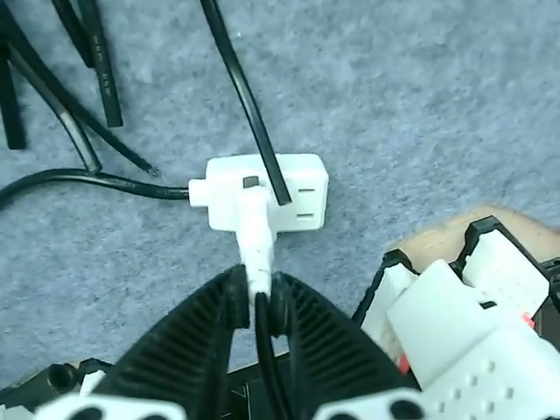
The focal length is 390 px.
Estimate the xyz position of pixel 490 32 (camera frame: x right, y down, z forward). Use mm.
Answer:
(80, -71, 159)

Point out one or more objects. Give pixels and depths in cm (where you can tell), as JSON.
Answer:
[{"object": "carpet", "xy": [420, 105], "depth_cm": 16.9}, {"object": "white outlet block", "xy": [297, 197], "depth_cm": 16.1}, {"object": "slim white plug", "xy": [255, 249], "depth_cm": 13.6}, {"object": "black cord", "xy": [246, 97]}]

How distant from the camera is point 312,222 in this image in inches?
6.60

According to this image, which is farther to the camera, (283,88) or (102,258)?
(102,258)

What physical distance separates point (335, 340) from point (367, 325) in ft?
0.43

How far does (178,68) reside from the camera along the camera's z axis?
14.7cm

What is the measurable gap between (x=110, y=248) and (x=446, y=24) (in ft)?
0.56

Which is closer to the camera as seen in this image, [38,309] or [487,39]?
[487,39]

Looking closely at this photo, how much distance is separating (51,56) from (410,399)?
0.15 m

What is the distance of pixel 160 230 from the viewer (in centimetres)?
17.9

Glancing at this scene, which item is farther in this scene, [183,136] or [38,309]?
[38,309]

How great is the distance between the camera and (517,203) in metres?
0.20

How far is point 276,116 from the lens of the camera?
161 millimetres

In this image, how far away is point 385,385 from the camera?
0.08 m

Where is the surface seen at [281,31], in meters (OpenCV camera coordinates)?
(-0.003, -0.066, 0.146)

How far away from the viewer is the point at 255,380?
9.20 inches

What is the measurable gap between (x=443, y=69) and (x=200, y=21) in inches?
3.84

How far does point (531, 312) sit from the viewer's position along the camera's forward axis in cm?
21.5
